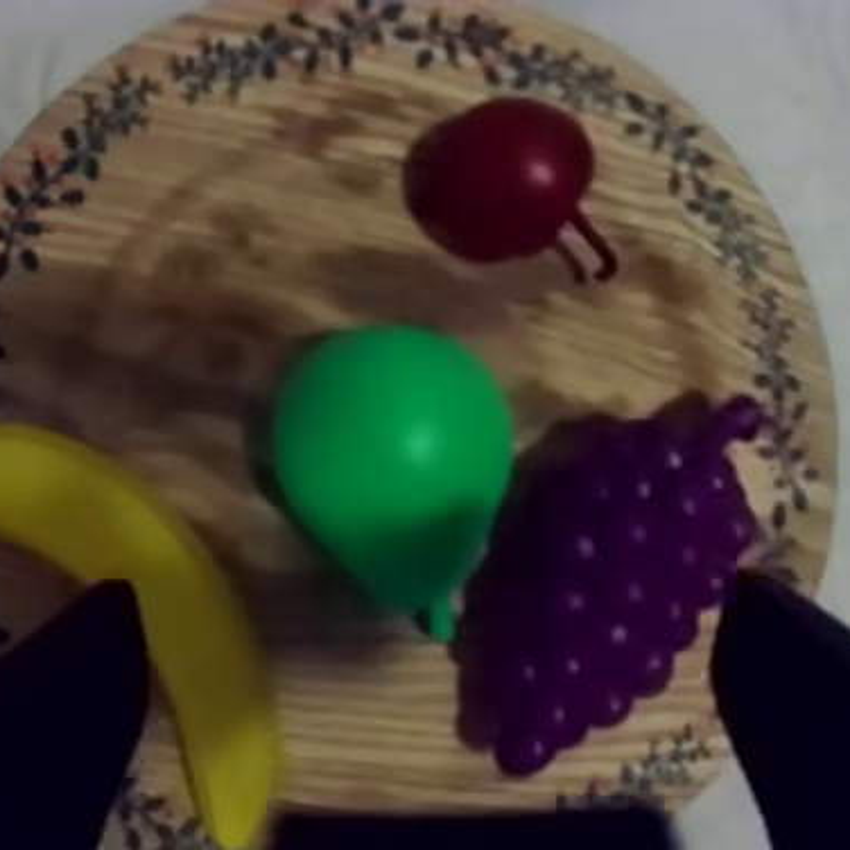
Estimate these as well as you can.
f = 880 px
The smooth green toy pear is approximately six centimetres in width.
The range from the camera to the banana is twenty-three centimetres.
